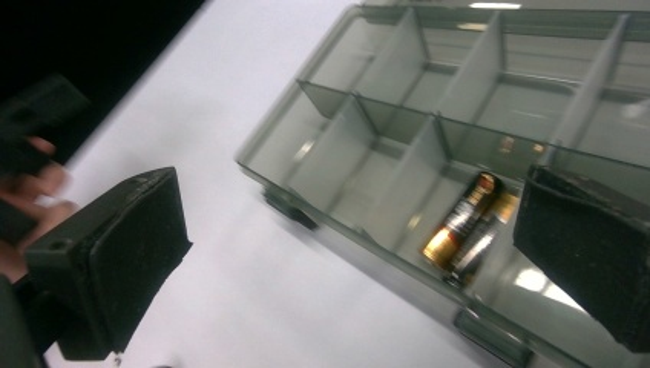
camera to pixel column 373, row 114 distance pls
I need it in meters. 0.185m.
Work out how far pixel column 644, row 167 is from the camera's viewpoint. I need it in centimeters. 10.5cm.
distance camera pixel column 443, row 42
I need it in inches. 7.9in.
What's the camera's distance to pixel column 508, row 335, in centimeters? 10.8cm.
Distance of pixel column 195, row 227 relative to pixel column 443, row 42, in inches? 8.4in.
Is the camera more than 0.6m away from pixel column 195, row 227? Nope.
